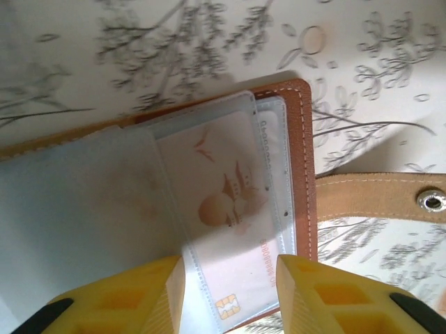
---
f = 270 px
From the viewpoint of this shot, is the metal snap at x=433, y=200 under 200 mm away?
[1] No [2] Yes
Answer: [2] Yes
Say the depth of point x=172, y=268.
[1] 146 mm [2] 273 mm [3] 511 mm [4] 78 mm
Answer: [4] 78 mm
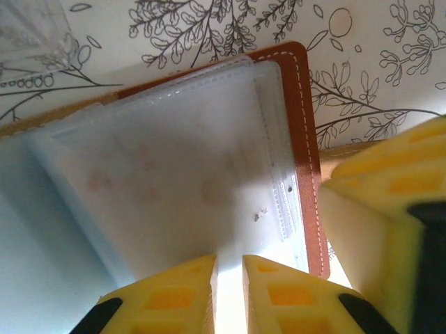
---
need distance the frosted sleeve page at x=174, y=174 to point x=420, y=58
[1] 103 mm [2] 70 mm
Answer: [1] 103 mm
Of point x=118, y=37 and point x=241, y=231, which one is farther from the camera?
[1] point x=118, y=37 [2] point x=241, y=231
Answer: [2] point x=241, y=231
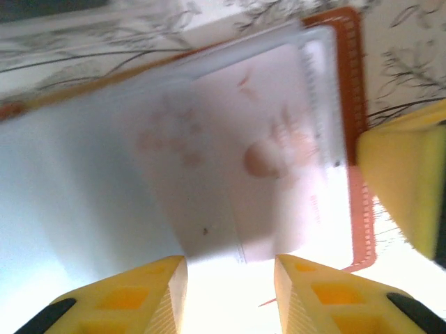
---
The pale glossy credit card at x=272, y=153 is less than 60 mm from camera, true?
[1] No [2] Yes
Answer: [1] No
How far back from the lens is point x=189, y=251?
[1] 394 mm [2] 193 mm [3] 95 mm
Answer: [3] 95 mm
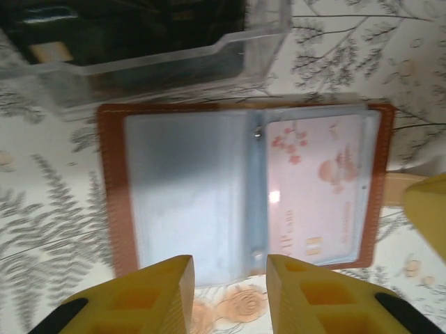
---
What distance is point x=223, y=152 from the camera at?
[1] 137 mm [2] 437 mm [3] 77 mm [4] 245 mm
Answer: [1] 137 mm
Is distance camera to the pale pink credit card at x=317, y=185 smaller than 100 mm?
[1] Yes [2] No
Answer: [2] No
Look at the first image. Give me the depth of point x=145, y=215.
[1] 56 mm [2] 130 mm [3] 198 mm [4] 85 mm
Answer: [4] 85 mm
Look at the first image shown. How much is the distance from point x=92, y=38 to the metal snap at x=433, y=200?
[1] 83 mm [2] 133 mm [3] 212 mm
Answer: [2] 133 mm
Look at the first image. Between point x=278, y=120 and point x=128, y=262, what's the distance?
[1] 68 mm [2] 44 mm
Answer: [1] 68 mm
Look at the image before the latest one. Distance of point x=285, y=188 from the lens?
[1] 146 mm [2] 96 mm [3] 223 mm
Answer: [2] 96 mm
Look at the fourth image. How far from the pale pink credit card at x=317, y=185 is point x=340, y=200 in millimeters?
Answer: 18 mm.
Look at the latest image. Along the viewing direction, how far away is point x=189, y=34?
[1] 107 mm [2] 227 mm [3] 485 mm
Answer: [1] 107 mm
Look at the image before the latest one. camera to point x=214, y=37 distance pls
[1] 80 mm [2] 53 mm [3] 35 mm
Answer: [1] 80 mm
